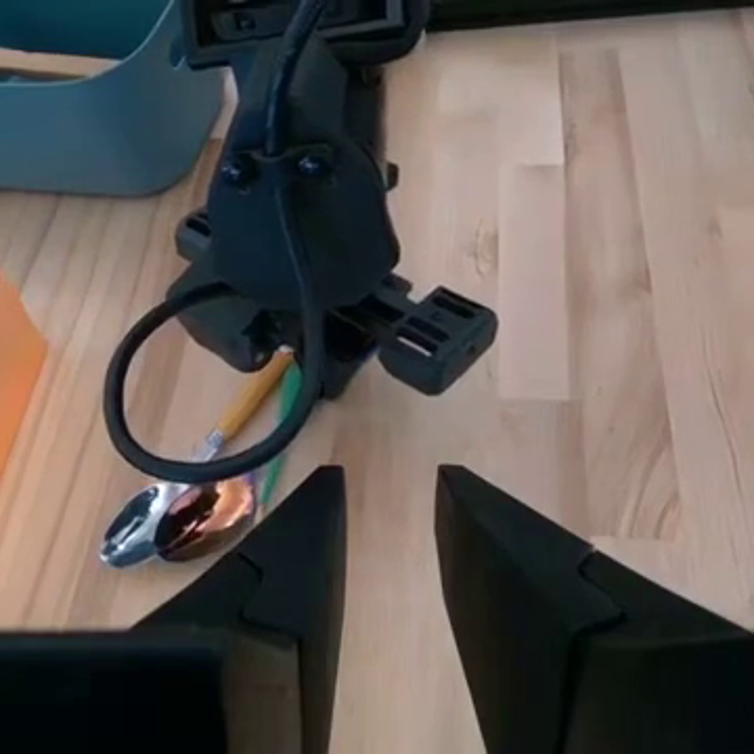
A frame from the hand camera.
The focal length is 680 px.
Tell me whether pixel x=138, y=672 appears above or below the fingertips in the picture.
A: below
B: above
A

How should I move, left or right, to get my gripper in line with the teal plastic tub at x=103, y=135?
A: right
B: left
B

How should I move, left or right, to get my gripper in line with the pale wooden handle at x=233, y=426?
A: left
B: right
A

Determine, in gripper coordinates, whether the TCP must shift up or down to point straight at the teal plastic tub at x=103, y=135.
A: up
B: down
A

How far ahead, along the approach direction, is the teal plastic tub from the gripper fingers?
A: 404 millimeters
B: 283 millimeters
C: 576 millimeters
A

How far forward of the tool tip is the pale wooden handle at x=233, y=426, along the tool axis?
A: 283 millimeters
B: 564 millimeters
A

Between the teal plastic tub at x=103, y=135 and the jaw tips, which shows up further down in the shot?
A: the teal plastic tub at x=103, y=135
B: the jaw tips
B

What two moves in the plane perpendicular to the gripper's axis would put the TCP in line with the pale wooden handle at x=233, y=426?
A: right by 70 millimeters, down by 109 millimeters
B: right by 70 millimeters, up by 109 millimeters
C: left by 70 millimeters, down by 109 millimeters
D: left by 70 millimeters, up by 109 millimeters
C

